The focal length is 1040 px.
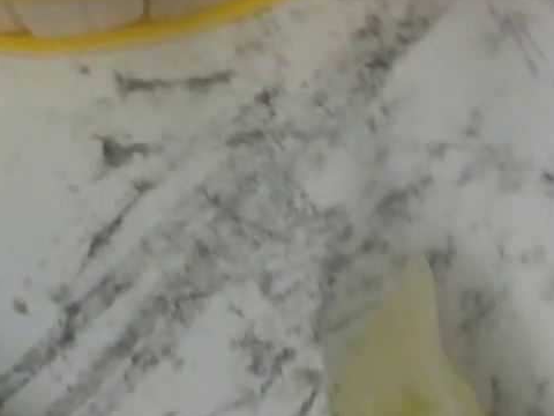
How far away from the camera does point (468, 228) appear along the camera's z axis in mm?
182

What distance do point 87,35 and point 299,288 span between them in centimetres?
5.4

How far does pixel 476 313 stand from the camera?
0.18m

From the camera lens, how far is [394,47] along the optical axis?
182 millimetres

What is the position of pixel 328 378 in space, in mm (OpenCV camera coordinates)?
(9, 29, 178)

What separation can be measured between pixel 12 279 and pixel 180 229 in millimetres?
29

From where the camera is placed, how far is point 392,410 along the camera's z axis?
0.534 ft

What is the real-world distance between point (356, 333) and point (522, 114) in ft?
0.15

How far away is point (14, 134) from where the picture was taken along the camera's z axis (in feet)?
0.56

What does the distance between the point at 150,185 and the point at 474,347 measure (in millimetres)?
61

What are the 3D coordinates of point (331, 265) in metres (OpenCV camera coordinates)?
(0.009, 0.010, 0.179)

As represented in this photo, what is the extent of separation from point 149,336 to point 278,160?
0.04 metres

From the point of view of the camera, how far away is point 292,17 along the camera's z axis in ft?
0.59

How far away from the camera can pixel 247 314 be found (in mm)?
176

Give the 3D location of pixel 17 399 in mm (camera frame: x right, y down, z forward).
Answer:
(-43, 32, 170)

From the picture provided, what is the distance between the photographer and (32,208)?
17.1 cm

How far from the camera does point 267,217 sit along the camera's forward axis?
0.18 m
